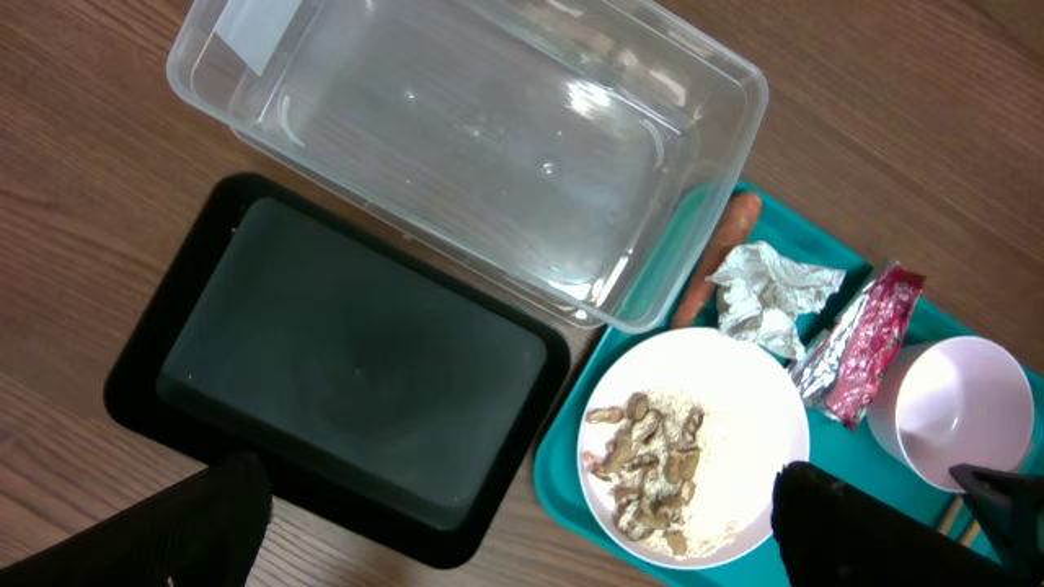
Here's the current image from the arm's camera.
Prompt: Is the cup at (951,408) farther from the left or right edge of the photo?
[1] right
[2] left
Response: 2

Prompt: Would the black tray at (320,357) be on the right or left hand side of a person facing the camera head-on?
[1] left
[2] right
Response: 2

